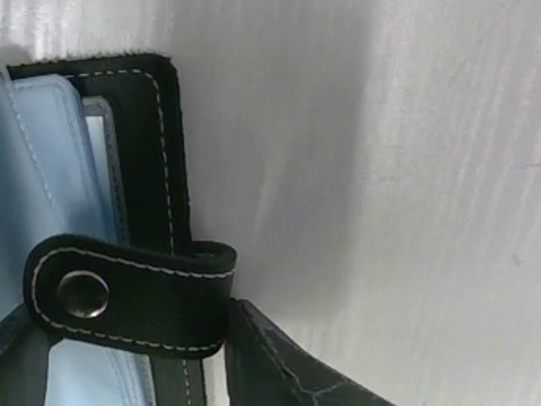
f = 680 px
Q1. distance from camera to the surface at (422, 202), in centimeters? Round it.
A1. 14 cm

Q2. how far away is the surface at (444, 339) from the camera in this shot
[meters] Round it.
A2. 0.16 m

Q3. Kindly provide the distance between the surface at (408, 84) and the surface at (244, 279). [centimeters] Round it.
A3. 5 cm

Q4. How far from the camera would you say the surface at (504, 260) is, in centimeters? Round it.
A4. 15 cm

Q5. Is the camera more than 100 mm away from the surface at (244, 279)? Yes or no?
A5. yes

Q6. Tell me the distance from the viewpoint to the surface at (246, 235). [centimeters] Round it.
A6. 14 cm

